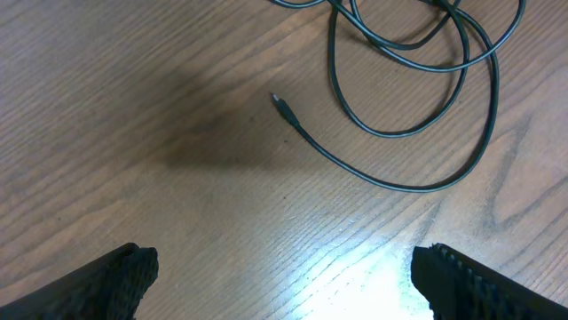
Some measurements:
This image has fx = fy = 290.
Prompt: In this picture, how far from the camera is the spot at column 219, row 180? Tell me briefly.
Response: Roughly 9.8 inches.

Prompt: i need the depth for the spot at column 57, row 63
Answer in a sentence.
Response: The spot at column 57, row 63 sits about 10.2 inches away.

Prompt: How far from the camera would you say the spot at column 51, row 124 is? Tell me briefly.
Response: Maybe 9.9 inches.

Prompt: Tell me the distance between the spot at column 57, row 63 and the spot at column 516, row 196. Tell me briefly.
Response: 16.8 inches or so.

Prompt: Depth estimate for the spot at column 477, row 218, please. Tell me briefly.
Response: Approximately 9.7 inches.

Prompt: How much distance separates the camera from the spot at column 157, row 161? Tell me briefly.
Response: Estimated at 9.8 inches.

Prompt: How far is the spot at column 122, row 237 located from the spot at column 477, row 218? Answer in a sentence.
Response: I get 12.0 inches.

